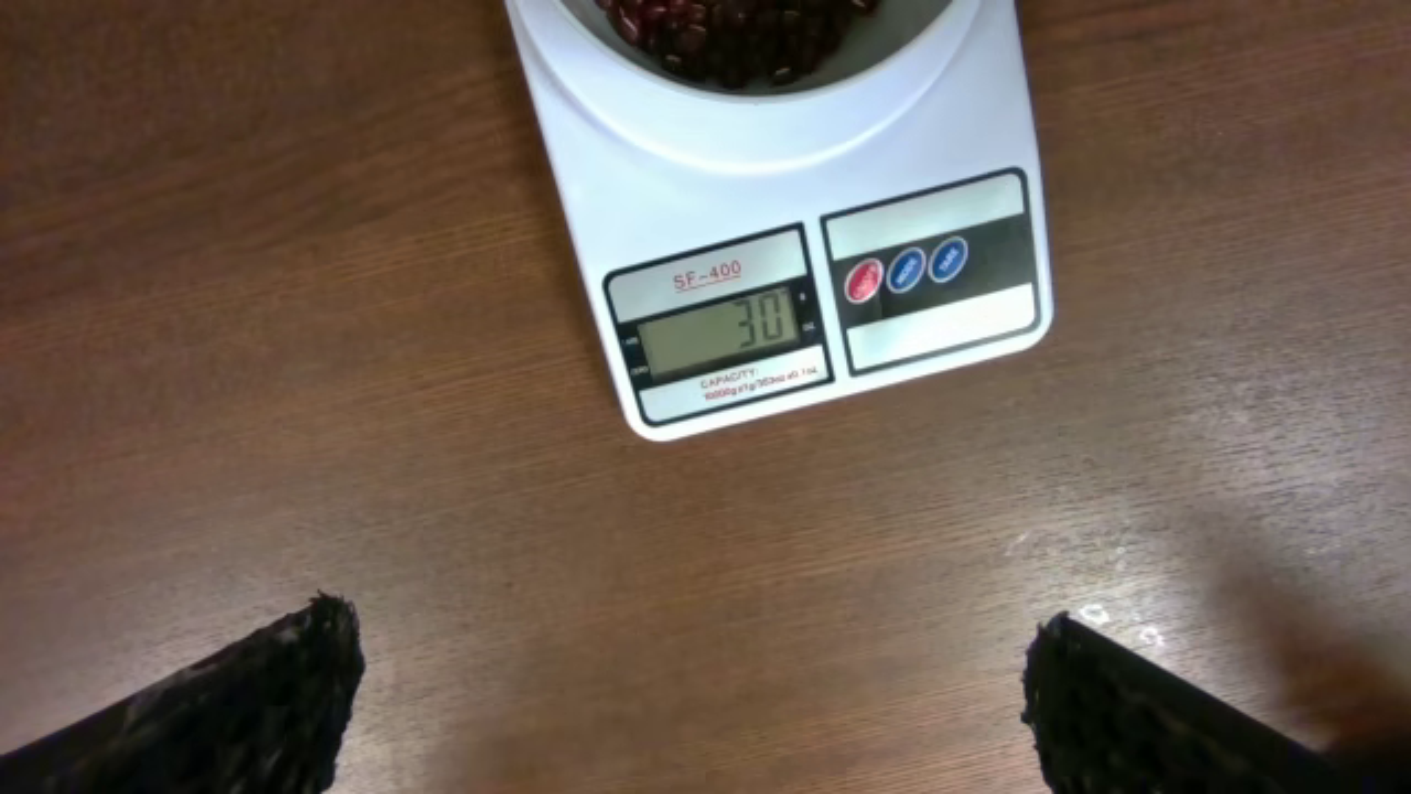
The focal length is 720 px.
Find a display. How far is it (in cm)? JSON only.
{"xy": [741, 327], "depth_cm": 24.2}
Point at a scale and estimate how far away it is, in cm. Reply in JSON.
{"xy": [810, 230], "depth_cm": 23.4}
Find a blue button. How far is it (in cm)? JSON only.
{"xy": [953, 252], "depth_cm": 23.8}
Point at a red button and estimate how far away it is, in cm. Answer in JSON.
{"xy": [865, 279], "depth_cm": 23.9}
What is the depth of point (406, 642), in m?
0.282
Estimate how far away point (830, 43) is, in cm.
20.2
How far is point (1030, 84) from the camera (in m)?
0.247
